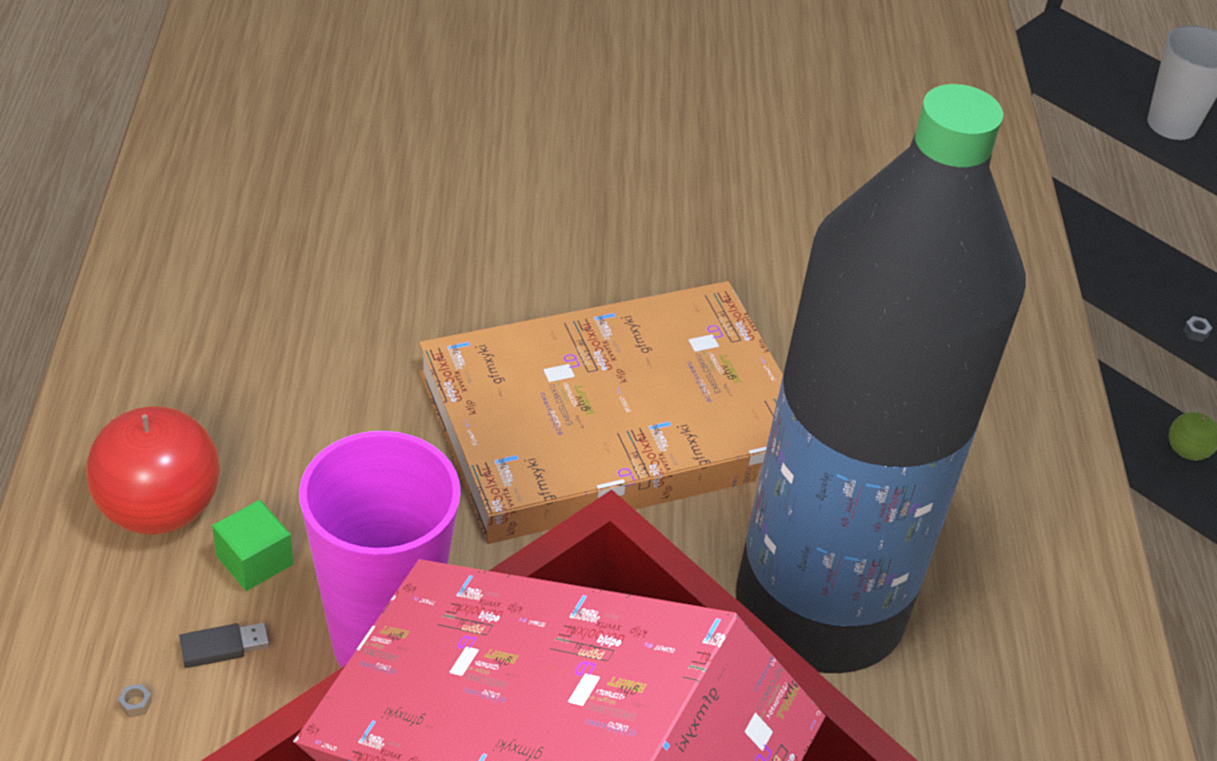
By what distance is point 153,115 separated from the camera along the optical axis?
1095 millimetres

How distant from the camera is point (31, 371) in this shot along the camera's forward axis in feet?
7.06

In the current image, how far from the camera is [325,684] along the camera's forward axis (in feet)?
2.39

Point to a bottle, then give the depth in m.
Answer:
[883,390], 0.701 m

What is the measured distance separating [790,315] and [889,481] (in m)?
0.29

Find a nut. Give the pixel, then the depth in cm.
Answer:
(131, 693), 80.1 cm

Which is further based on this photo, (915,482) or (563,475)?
(563,475)

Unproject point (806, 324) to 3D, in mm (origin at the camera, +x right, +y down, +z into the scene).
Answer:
(82, -23, 717)

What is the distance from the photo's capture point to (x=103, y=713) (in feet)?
2.61

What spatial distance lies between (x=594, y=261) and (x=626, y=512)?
10.42 inches

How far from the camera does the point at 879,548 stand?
0.77 m

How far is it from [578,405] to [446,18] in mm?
390

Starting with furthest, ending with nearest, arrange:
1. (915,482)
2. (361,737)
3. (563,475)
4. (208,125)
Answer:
(208,125), (563,475), (915,482), (361,737)

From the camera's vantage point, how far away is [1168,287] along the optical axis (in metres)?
2.08

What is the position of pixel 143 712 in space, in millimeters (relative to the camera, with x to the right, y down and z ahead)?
(-214, 153, 796)

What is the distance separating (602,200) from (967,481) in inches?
11.53

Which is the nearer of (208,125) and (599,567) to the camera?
(599,567)

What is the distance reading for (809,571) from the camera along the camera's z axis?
0.79 m

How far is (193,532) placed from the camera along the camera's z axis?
87.2 cm
